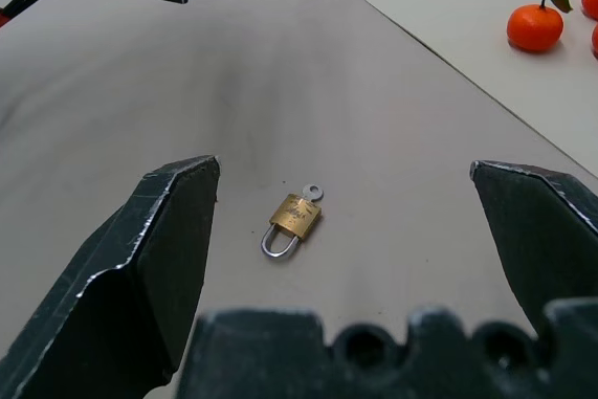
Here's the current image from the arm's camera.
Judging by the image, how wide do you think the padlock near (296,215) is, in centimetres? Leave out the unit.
2.4
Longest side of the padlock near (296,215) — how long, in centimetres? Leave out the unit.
4.0
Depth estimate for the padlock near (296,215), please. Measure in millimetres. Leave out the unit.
247
